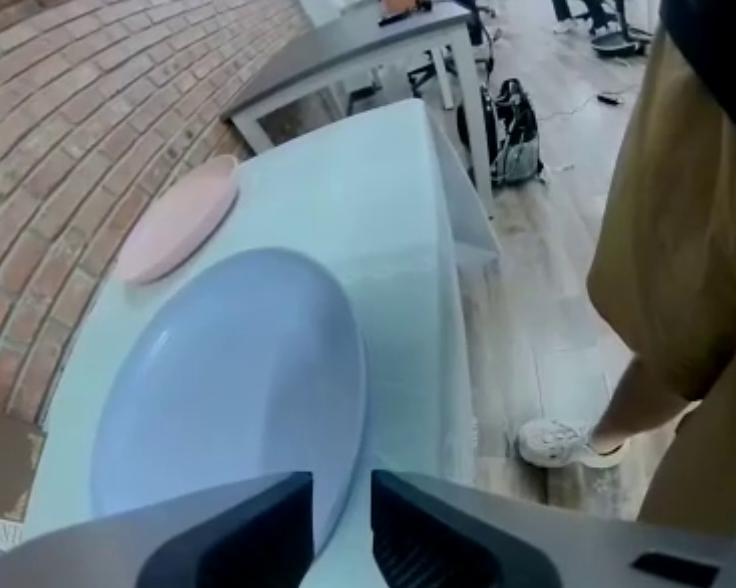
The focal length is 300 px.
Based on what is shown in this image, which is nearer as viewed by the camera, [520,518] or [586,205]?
[520,518]

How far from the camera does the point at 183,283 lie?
0.351m

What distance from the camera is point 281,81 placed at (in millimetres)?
854

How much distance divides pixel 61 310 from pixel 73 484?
0.360 m

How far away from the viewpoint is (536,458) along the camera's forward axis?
27.18 inches

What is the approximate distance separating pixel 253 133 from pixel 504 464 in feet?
4.479

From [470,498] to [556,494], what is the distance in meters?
0.903

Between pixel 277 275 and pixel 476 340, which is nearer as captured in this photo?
pixel 277 275

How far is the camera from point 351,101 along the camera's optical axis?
257.3 cm

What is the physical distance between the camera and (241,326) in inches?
9.55

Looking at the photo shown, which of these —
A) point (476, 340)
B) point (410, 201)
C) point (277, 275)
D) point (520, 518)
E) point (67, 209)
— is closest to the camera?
point (520, 518)

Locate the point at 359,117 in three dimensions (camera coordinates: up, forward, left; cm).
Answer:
(25.9, 42.0, 0.8)

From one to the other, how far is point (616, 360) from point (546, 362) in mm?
228

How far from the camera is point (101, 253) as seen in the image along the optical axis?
51.7 centimetres

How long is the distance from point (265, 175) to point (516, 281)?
96.4 cm

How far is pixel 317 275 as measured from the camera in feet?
0.687

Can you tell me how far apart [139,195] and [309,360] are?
0.732 metres

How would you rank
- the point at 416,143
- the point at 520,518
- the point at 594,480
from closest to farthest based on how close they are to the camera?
1. the point at 520,518
2. the point at 416,143
3. the point at 594,480

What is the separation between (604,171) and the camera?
1228 mm

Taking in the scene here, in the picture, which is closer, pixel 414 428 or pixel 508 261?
pixel 414 428

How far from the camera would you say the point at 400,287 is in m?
0.225

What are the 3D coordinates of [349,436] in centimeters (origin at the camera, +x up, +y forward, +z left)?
(-7.8, 15.5, 0.9)

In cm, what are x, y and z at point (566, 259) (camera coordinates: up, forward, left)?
(14.0, 105.9, -74.5)
